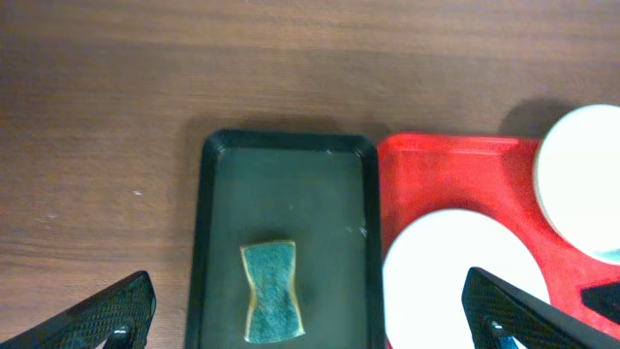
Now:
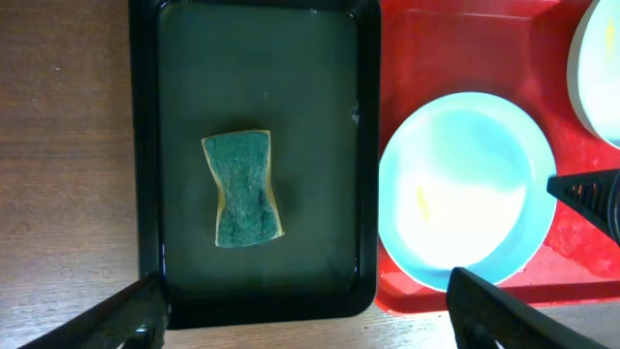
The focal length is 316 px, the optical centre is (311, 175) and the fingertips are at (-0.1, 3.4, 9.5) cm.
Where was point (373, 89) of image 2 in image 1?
[375, 209]
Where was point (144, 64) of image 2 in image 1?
[205, 191]
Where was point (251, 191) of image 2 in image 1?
[278, 293]
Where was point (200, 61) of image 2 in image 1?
[243, 187]
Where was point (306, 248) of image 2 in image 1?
[324, 347]
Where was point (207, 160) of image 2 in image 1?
[245, 265]
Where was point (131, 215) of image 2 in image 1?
[176, 312]
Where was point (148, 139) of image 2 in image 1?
[201, 247]
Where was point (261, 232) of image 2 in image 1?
[285, 329]
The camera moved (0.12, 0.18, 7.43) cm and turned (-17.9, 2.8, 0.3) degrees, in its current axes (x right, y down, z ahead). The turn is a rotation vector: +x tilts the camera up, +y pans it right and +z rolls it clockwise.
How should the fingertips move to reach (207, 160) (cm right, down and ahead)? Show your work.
Same point in image 1: (245, 265)
Lens distortion: small
Corrected for the turn = (245, 265) rotated by (17.9, -2.8, -0.3) degrees = (232, 165)
Parallax in x = 232 - 207 = 25 px
Pixels from centre = 232 - 311 = -79 px
Depth = (focal length * move right - pixels from centre * move ahead) / parallax = (316 * 0.12 - (-79) * 7.43) / 25 = (37.92 - (-586.97)) / 25 = 624.89 / 25 = 25.0 cm
Right of the camera = (x - centre x) * depth / focal length = (207 - 311) * 25.0 / 316 = -8.2 cm
Down from the camera = (y - centre y) * depth / focal length = (160 - 175) * 25.0 / 316 = -1.2 cm
From the fingertips = (right, down, depth) - fingertips = (-8.2, -1.2, 25.0) - (-0.1, 3.4, 9.5) = (-8.1, -4.6, 15.5) cm
Would the fingertips close on that exact spot? no
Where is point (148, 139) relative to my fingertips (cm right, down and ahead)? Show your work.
Same point in image 1: (201, 247)
Lens distortion: small
Corrected for the turn = (201, 247) rotated by (17.9, -2.8, -0.3) degrees = (186, 148)
Parallax in x = 186 - 148 = 38 px
Pixels from centre = 186 - 311 = -125 px
Depth = (focal length * move right - pixels from centre * move ahead) / parallax = (316 * 0.12 - (-125) * 7.43) / 38 = (37.92 - (-928.75)) / 38 = 966.67 / 38 = 25.4 cm
Right of the camera = (x - centre x) * depth / focal length = (148 - 311) * 25.4 / 316 = -13.1 cm
Down from the camera = (y - centre y) * depth / focal length = (139 - 175) * 25.4 / 316 = -2.9 cm
From the fingertips = (right, down, depth) - fingertips = (-13.1, -2.9, 25.4) - (-0.1, 3.4, 9.5) = (-13.0, -6.3, 15.9) cm
Would the fingertips close on that exact spot? no
